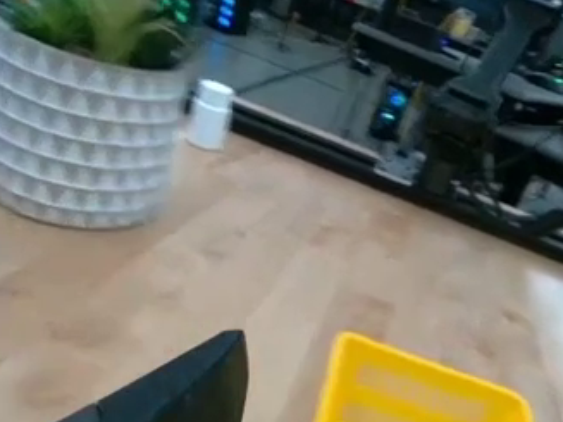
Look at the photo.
Comparing point (71, 43) with point (476, 274), the nearer to the camera is point (71, 43).
The distance between the lens and point (391, 157) is 809 mm.
The estimated depth of point (336, 297) from the camera is 453 mm.
